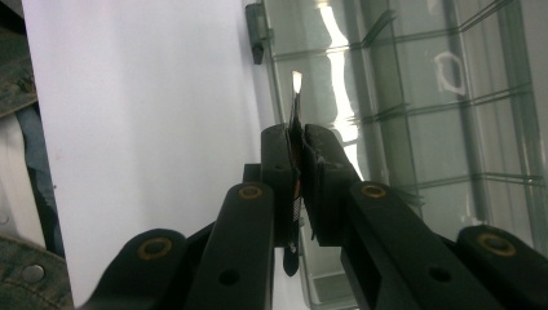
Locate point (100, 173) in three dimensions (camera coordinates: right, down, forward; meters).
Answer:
(-0.116, 0.012, 0.188)

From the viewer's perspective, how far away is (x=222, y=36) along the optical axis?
0.609ft

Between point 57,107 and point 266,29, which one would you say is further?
point 57,107

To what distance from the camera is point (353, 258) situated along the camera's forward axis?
77mm

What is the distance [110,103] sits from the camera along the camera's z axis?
7.40 inches

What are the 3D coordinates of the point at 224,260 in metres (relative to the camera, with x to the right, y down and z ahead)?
(-0.010, 0.021, 0.055)

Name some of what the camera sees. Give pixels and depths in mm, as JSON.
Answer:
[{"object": "thin divider", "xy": [390, 115], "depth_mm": 160}]

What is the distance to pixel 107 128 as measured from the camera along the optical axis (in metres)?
0.19

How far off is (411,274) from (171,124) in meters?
0.17

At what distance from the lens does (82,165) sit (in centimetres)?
18.8

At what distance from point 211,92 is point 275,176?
0.12m

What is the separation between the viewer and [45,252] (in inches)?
10.23

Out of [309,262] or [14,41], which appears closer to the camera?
[309,262]

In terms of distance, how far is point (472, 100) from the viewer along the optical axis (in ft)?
0.59

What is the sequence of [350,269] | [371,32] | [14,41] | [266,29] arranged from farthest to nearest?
[14,41], [371,32], [266,29], [350,269]

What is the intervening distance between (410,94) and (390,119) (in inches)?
1.43

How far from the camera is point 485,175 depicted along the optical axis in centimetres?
18.0

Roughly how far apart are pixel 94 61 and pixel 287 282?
0.20 metres
